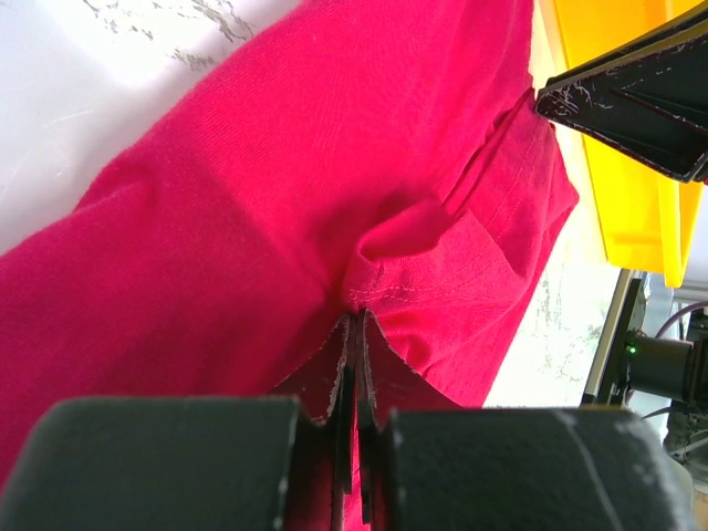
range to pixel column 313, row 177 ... 13.0 cm.
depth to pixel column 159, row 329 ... 9.9 cm.
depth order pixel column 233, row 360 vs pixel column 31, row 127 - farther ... Pixel column 233, row 360.
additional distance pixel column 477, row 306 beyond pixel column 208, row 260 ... 7.5 cm.
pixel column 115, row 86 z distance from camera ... 10.0 cm.
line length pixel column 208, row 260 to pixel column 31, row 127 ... 4.5 cm.
